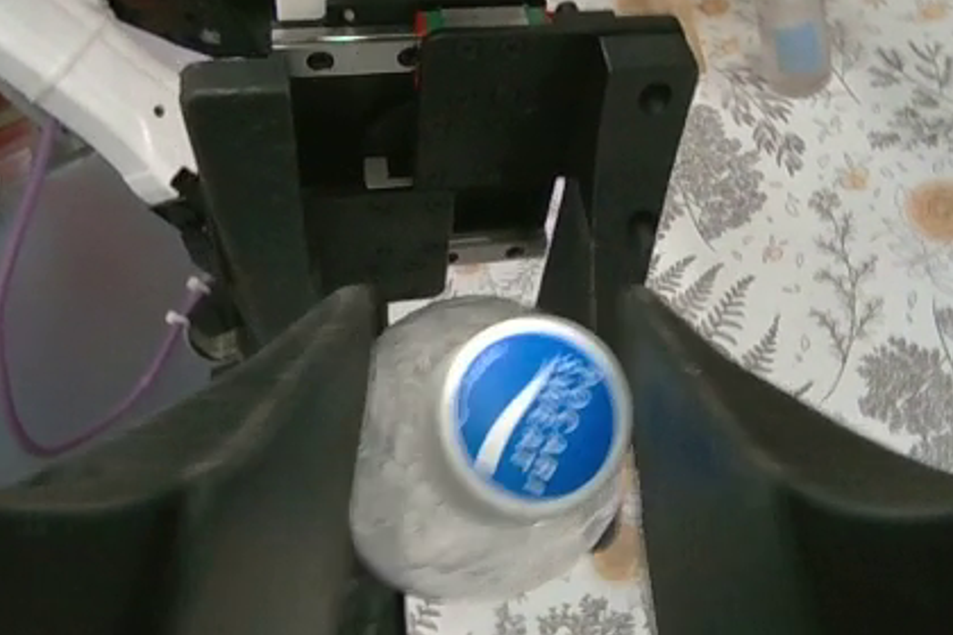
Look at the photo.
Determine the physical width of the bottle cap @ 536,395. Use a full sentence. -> Measured across, the bottle cap @ 536,395 comes to 2.6 cm.
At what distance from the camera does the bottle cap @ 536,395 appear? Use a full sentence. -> The camera depth at the bottle cap @ 536,395 is 11.9 cm.
